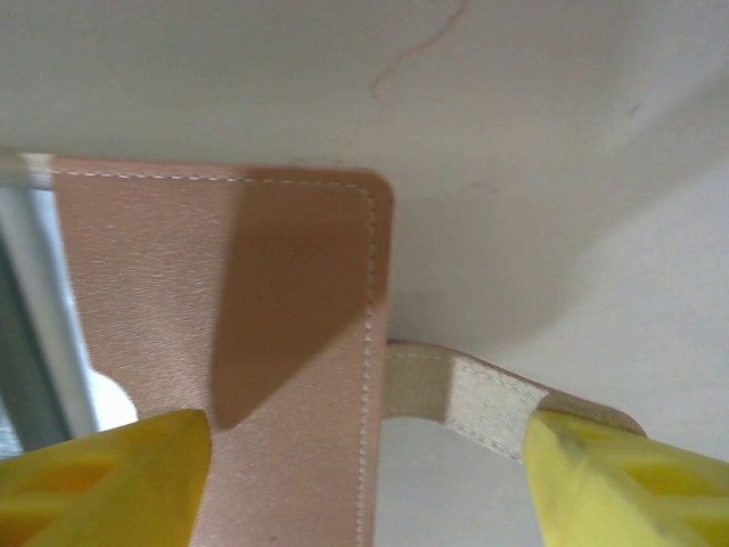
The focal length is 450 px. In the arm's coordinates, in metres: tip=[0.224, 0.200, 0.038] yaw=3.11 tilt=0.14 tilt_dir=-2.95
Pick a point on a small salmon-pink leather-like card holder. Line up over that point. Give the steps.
Small salmon-pink leather-like card holder: pixel (229, 284)
Spot straight below the gripper: (366, 420)
Offset right in the image ≈ -0.026 m
Offset up in the image ≈ 0.033 m
Image right, in the arm's axes = (cos(yaw), sin(yaw)) = (cos(3.11), sin(3.11)) = (-1.000, 0.032)
Image up, in the arm's axes = (-sin(yaw), cos(yaw)) = (-0.032, -1.000)
Move = offset right × image right + offset up × image up = -0.026 × (-1.000, 0.032) + 0.033 × (-0.032, -1.000) = (0.025, -0.034) m
Goal = tip + move = (0.224, 0.200) + (0.025, -0.034) = (0.249, 0.166) m
Distance to move = √(0.025² + (-0.034)²) = 0.042 m
Lined up to begin with (within 0.02 m)? 0.042 ≥ 0.02, so no
